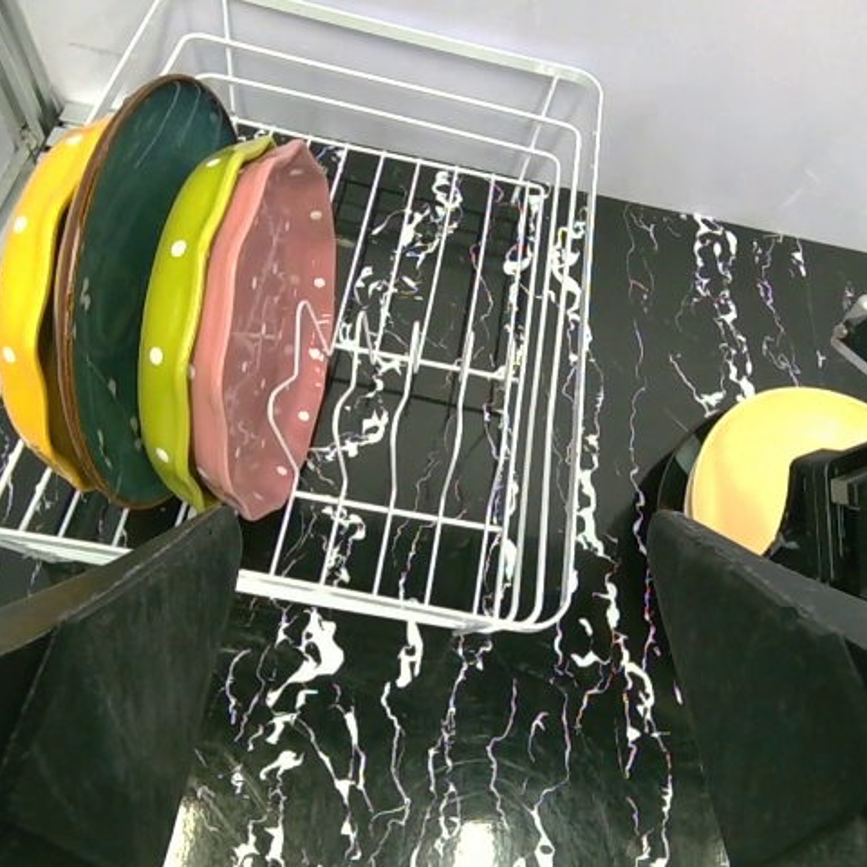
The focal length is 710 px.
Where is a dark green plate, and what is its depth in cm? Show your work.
Location: (172, 125)
Edges: (92, 481), (168, 77)
Apparent span = √((168 − 92)² + (481 − 77)²) = 411 px
True span ≈ 18.1 cm
Distance = focal length × true span / apparent span = 710 × 18.1 / 411 = 31.3 cm
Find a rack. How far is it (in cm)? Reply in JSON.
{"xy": [432, 510], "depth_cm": 45.9}
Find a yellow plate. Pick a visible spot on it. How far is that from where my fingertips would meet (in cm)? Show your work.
Where the fingertips would meet: pixel (448, 531), depth ≈ 14.9 cm
Yellow plate: pixel (24, 344), depth ≈ 27.9 cm
Forward = object depth − fingertip depth = 27.9 − 14.9 = 13.0 cm
Right of the fingertips ≈ -17.2 cm
Down from the fingertips ≈ -5.8 cm
Distance = √(forward² + right² + down²) = √(13.0² + (-17.2)² + (-5.8)²) = 22.3 cm
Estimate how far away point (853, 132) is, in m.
0.533
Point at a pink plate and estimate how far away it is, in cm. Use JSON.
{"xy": [261, 351], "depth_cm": 34.7}
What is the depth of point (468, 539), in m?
0.454
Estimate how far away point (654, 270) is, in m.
0.586
